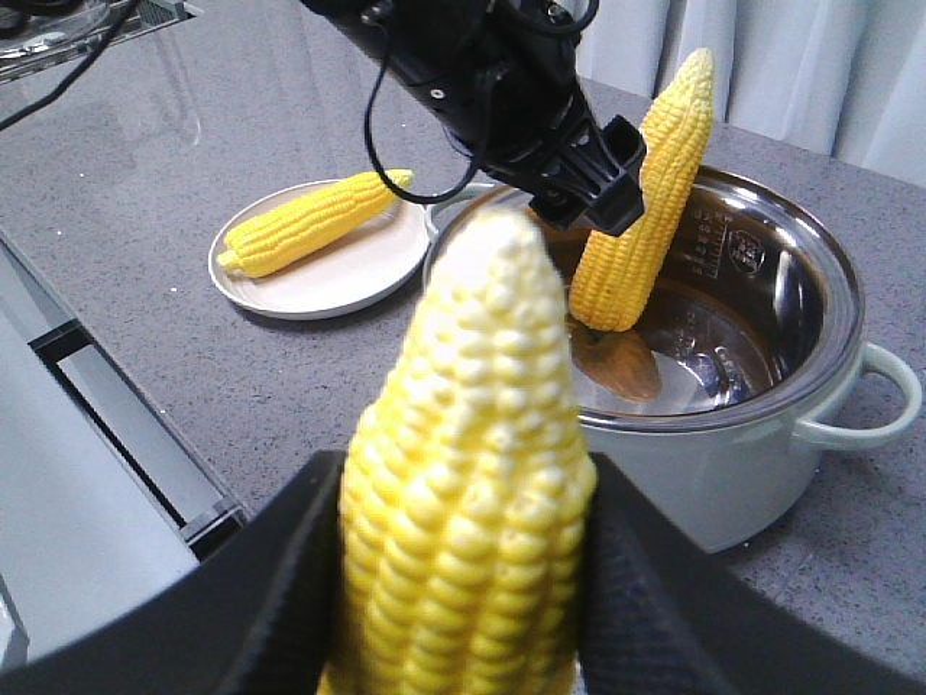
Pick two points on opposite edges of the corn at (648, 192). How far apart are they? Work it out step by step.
Real size ≈ 18.2 cm
Opposite edges: (595, 327), (705, 50)
Size in pixels = √((705 − 595)² + (327 − 50)²) = 298 px
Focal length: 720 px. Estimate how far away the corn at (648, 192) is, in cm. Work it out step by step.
Distance from the camera = focal length × real size ÷ size in pixels = 720 × 18.2 ÷ 298 = 44.0 cm
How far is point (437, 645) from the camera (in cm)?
9.2
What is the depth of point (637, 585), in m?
0.081
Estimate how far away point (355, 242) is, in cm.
66.8
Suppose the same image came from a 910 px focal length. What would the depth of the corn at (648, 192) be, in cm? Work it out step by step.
Distance from the camera = focal length × real size ÷ size in pixels = 910 × 18.2 ÷ 298 = 55.6 cm
